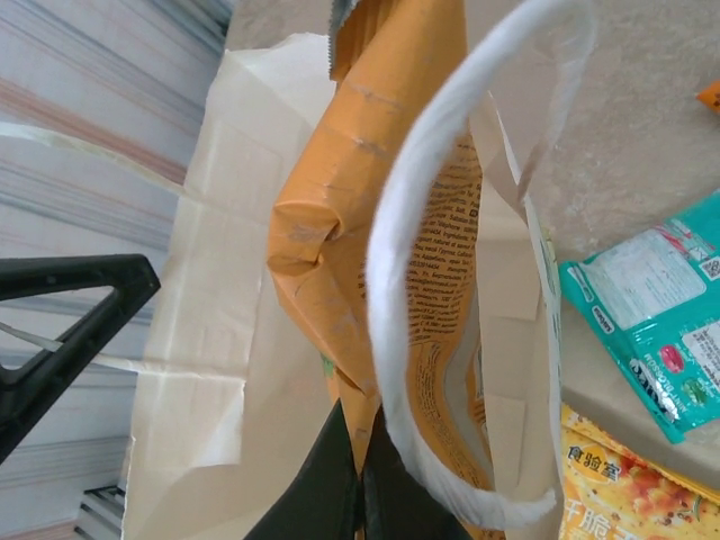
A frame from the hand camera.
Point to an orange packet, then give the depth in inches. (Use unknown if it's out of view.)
[338, 203], 3.2 inches

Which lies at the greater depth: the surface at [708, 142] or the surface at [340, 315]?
surface at [708, 142]

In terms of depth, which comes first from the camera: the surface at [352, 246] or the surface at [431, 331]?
surface at [352, 246]

